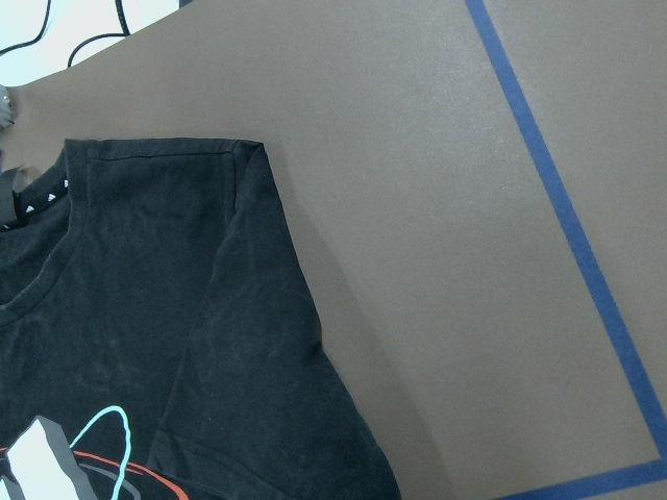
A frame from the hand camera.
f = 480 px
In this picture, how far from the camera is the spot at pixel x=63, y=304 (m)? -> 0.361
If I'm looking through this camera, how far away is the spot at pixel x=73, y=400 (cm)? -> 34.6
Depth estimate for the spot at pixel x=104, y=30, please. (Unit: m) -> 0.545
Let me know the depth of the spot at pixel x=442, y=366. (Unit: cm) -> 28.3
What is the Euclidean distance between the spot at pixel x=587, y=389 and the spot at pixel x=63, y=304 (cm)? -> 35.7
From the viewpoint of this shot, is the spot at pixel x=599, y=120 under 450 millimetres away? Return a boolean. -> True
